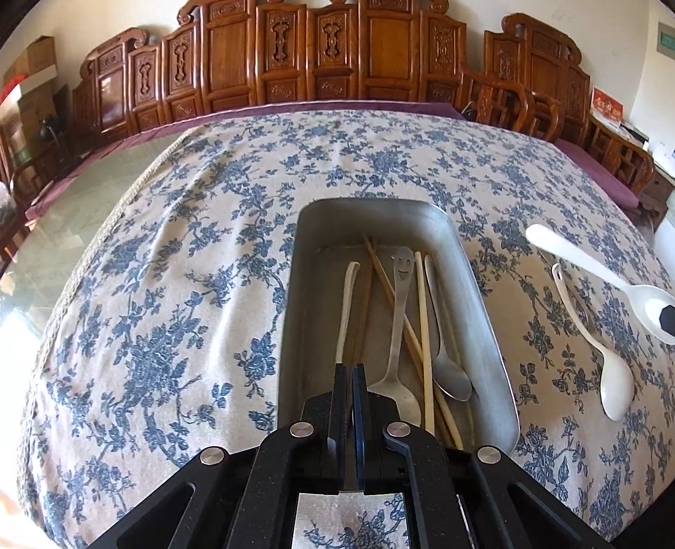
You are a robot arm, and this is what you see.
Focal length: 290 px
(1) depth check: pixel (204, 287) beyond pixel (247, 188)?
Solution: Nope
(2) For this image, is the camera closer to pixel (529, 310) or not, when compared with pixel (466, 361)?
Solution: Nope
(3) Which is further off, pixel (164, 416) or pixel (160, 297)?
Solution: Pixel (160, 297) lies farther out.
(4) What's the depth to pixel (592, 242)?
Solution: Estimated at 0.298 m.
(5) Not the pixel distance, the real one: how far is pixel (592, 242) from pixel (204, 287)?
Solution: The distance is about 0.498 m.
